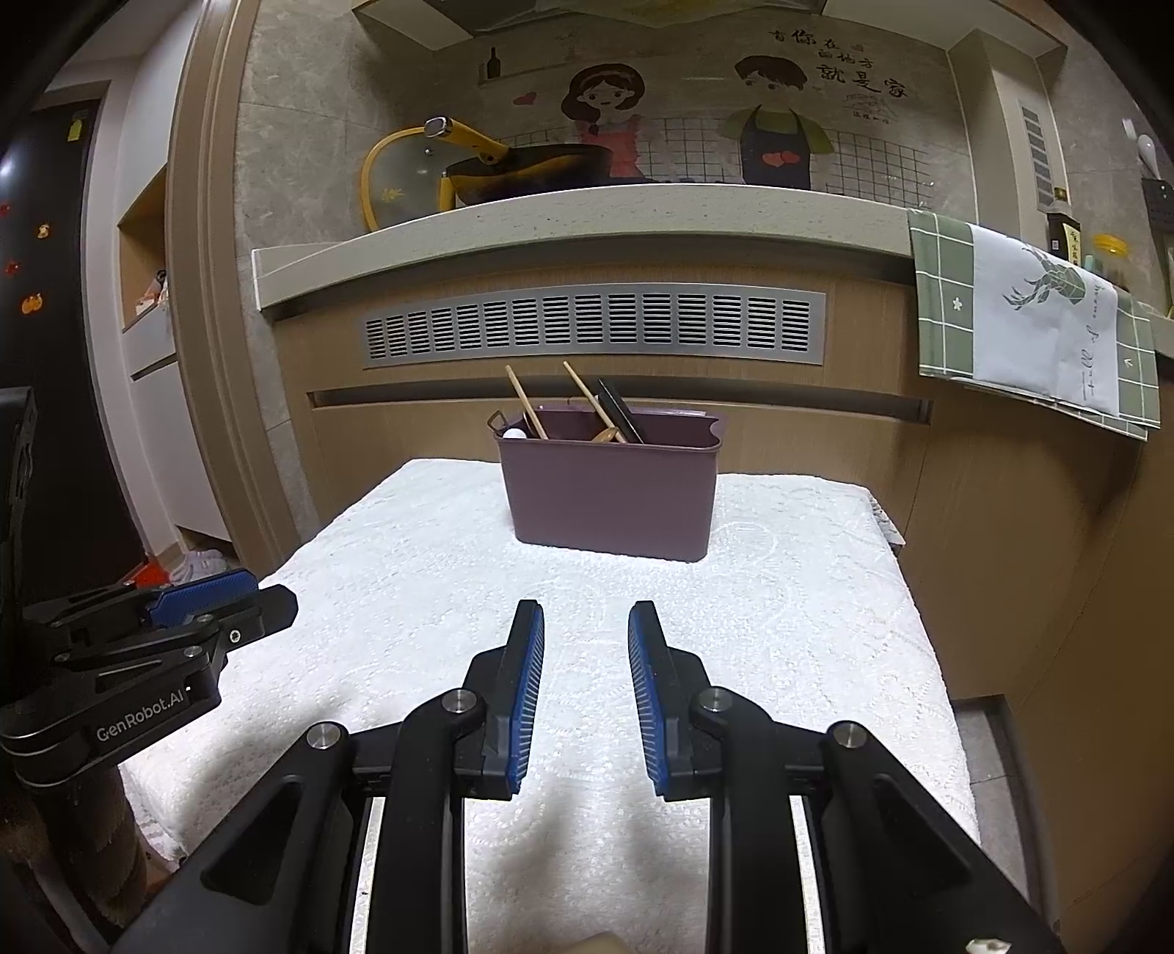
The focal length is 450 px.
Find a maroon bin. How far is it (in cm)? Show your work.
Position in the image: (580, 494)
Endpoints: (502, 466), (715, 488)
Size in the image = √((715 - 502)² + (488 - 466)²) = 214 px
True size ≈ 17.7 cm
Distance = focal length · true size / size in the image = 450 · 17.7 / 214 = 37.2 cm
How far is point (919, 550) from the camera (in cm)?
47.4
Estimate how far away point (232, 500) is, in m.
0.596
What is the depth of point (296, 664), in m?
0.276
